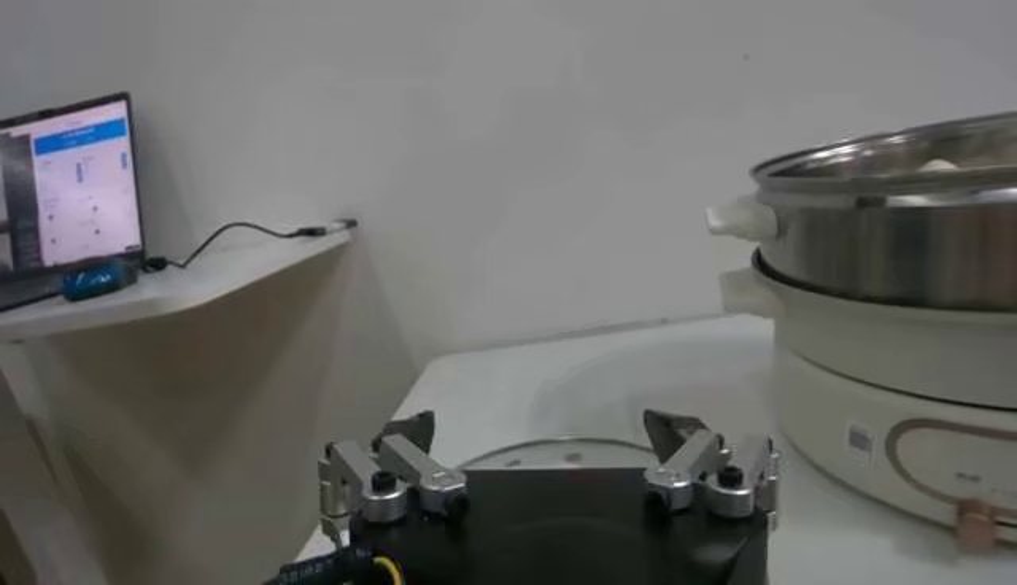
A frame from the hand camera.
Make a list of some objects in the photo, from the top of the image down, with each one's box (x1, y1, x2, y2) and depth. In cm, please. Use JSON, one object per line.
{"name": "laptop", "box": [0, 92, 145, 310], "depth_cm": 75.2}
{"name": "white electric steamer pot", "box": [707, 114, 1017, 548], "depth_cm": 28.7}
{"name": "black cable", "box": [143, 219, 358, 272], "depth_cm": 67.1}

